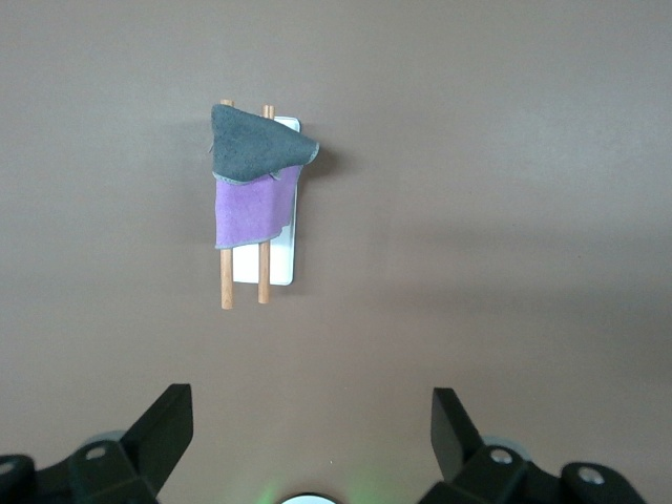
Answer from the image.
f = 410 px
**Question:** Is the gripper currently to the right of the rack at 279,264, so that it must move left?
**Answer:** yes

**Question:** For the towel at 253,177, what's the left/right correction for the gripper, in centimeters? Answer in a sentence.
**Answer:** The left-right offset of the towel at 253,177 with respect to the end effector is 8.7 centimeters to the left.

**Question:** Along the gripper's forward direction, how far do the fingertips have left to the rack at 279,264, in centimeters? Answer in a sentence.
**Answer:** To be level with the rack at 279,264, the gripper must still advance 44.0 centimeters.

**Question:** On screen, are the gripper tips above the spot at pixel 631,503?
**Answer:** Yes.

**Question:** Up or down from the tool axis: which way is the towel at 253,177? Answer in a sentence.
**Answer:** In the gripper's frame, the vertical direction toward the towel at 253,177 is up.

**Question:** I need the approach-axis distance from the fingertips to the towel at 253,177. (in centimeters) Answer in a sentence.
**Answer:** The approach depth from the fingertips to the towel at 253,177 is about 30.8 centimeters.

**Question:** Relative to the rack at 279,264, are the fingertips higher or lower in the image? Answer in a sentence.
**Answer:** The fingertips are lower in the image.

